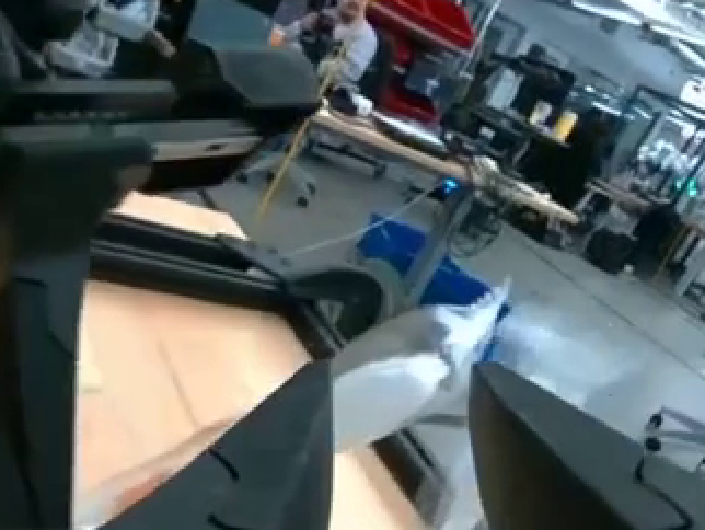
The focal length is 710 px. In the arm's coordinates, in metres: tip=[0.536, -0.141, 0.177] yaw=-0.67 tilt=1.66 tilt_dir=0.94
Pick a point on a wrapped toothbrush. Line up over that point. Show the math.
Wrapped toothbrush: at (421, 364)
Spot straight below the gripper: below the picture
Error right in the picture ≈ 0.010 m
Error up in the picture ≈ 0.028 m
Picture right, in the arm's axes = (cos(yaw), sin(yaw)) = (cos(-0.67), sin(-0.67)) = (0.784, -0.621)
Picture up, in the arm's axes = (-sin(yaw), cos(yaw)) = (0.621, 0.784)
Move = error right × picture right + error up × picture up = 0.010 × (0.784, -0.621) + 0.028 × (0.621, 0.784) = (0.025, 0.016) m
Target = tip + move = (0.536, -0.141) + (0.025, 0.016) = (0.561, -0.125) m
Distance to move = √(0.025² + 0.016²) = 0.030 m
Already lined up (within 0.02 m)? 0.030 ≥ 0.02, so no
